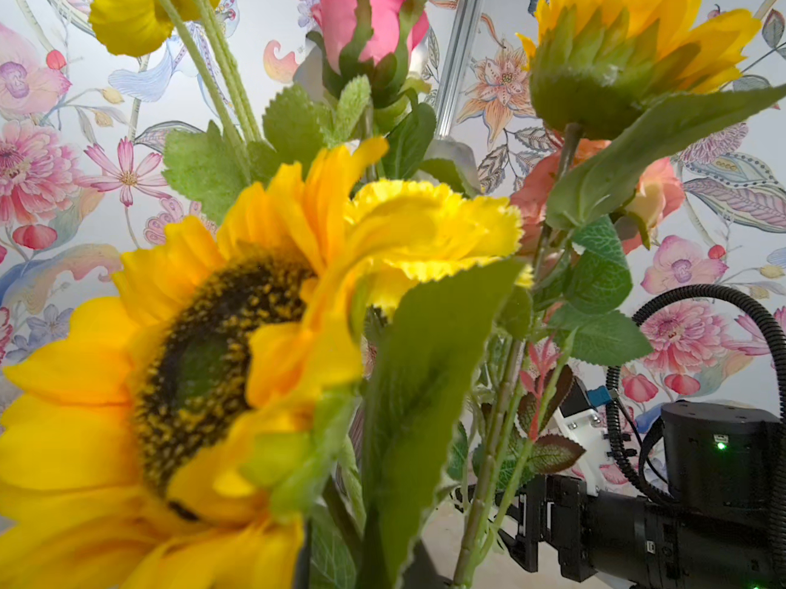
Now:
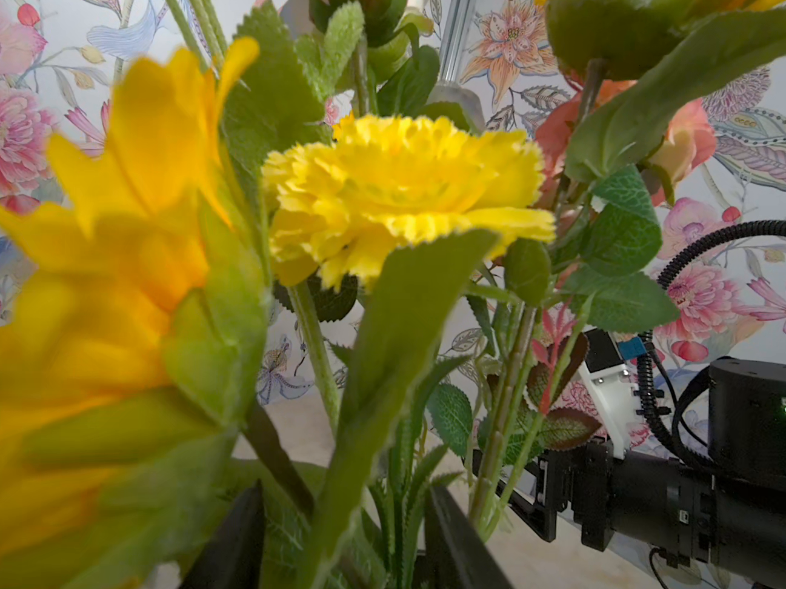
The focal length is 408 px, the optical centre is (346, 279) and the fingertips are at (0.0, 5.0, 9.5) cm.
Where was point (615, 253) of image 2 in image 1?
[593, 293]
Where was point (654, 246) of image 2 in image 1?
[626, 288]
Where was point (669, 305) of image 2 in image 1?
[644, 341]
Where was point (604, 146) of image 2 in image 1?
[580, 200]
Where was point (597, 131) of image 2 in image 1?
[573, 187]
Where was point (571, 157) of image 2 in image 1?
[551, 209]
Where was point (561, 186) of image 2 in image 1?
[544, 233]
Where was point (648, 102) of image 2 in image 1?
[617, 163]
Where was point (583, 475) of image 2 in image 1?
[558, 508]
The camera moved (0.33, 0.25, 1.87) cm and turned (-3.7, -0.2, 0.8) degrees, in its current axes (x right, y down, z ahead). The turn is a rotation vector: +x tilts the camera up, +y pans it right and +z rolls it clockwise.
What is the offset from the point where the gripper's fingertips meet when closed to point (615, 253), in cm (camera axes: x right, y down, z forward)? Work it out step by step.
Match in image 1: (593, 293)
Lens distortion: small
Corrected for the turn = (593, 293) rotated by (3.7, 0.2, -0.8) degrees = (595, 263)
Disparity in x = 595 - 615 = -20 px
Pixels from centre = 595 - 346 = 249 px
Depth = (focal length · move right - pixels from centre · move ahead) / disparity = (408 · 0.33 - 249 · 1.87) / (-20) = (134.64 - 465.63) / (-20) = -330.99 / (-20) = 16.5 cm
Right of the camera = (x - centre x) · depth / focal length = (615 - 346) · 16.5 / 408 = 10.9 cm
Down from the camera = (y - centre y) · depth / focal length = (253 - 279) · 16.5 / 408 = -1.1 cm
From the fingertips = (right, down, depth) - fingertips = (10.9, -1.1, 16.5) - (0.0, 5.0, 9.5) = (10.9, -6.1, 7.0) cm
Between the fingers? no
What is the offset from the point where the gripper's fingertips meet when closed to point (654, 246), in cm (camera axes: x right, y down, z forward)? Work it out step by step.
Match in image 1: (626, 288)
Lens distortion: small
Corrected for the turn = (626, 288) rotated by (3.7, 0.2, -0.8) degrees = (628, 258)
Disparity in x = 628 - 654 = -26 px
Pixels from centre = 628 - 346 = 282 px
Depth = (focal length · move right - pixels from centre · move ahead) / disparity = (408 · 0.33 - 282 · 1.87) / (-26) = (134.64 - 527.34) / (-26) = -392.7 / (-26) = 15.1 cm
Right of the camera = (x - centre x) · depth / focal length = (654 - 346) · 15.1 / 408 = 11.4 cm
Down from the camera = (y - centre y) · depth / focal length = (246 - 279) · 15.1 / 408 = -1.2 cm
From the fingertips = (right, down, depth) - fingertips = (11.4, -1.2, 15.1) - (0.0, 5.0, 9.5) = (11.4, -6.2, 5.6) cm
Between the fingers? no
